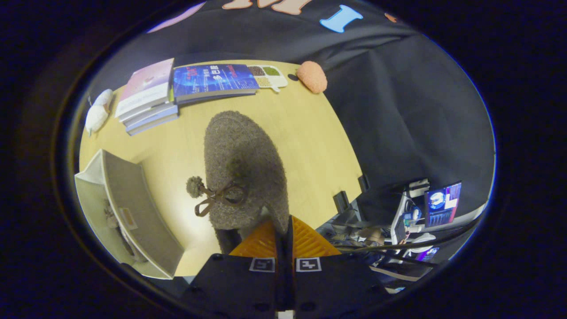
Operator: Find a wooden table and give the pixel.
Robot: 310,146
Operator: What's the distance to the spot at 280,225 from the camera position (cm)? Just the number.
Robot: 10.8
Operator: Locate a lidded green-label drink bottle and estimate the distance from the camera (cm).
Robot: Not in the image.
Operator: Which object has the greater depth, the spot at 256,70 or the spot at 303,238?
Robot: spot at 256,70
Operator: Give a pixel on a blue book, and its distance along the optical axis in cm.
Robot: 213,82, 31.4 cm
